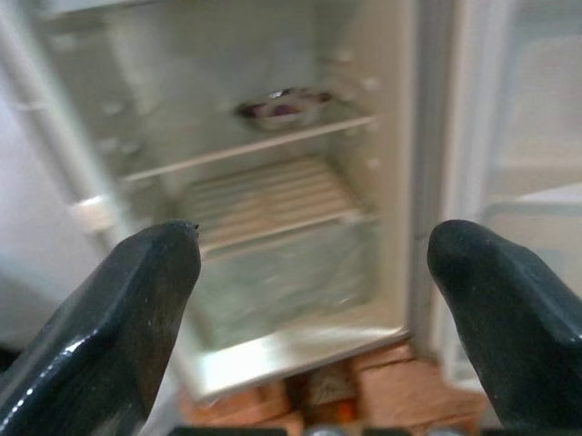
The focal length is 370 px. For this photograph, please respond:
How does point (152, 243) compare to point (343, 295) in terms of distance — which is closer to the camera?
point (152, 243)

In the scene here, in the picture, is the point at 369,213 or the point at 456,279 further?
the point at 369,213

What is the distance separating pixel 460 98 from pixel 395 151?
0.167 meters

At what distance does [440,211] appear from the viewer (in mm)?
482

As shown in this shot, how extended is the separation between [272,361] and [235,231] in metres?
0.260

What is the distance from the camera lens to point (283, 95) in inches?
24.71

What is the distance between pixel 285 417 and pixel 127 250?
0.813m

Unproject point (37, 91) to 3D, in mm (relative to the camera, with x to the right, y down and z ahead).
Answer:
(-248, -124, 356)

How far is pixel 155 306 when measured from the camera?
0.240ft

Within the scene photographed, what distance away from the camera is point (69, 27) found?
42.9 cm

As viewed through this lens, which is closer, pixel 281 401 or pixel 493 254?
pixel 493 254

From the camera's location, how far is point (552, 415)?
2.43 inches

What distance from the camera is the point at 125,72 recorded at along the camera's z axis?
2.130 ft

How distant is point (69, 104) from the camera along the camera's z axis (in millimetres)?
384

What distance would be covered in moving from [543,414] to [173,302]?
2.96 inches

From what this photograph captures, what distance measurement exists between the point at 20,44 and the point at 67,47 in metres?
0.081

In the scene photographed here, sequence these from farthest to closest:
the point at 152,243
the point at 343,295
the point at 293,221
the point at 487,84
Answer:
the point at 343,295, the point at 293,221, the point at 487,84, the point at 152,243

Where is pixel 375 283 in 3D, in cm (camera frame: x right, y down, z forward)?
(16.5, 13.3, 75.6)

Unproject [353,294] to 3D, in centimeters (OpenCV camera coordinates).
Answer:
(12.2, 15.7, 76.3)

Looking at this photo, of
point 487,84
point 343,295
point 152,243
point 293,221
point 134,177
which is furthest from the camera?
point 343,295

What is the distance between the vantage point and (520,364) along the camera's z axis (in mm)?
68

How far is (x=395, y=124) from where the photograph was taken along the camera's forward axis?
51.8 cm

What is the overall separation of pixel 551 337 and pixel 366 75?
0.547 meters
